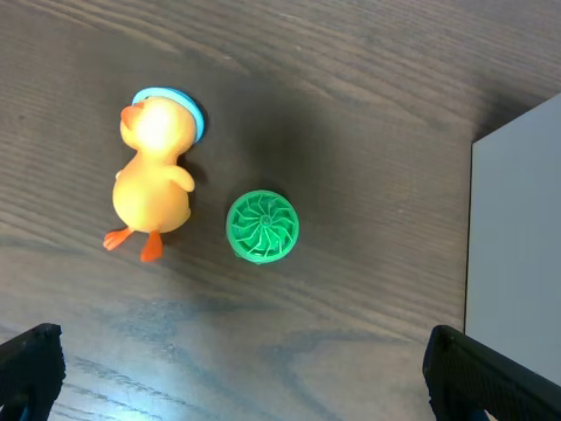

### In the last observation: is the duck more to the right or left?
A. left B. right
A

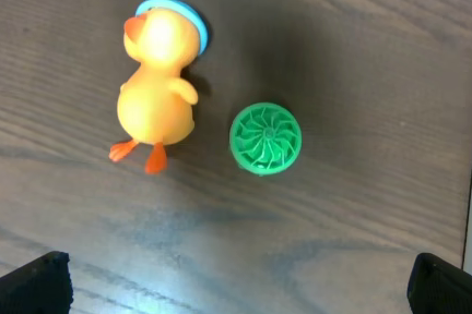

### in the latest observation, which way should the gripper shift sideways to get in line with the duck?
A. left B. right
A

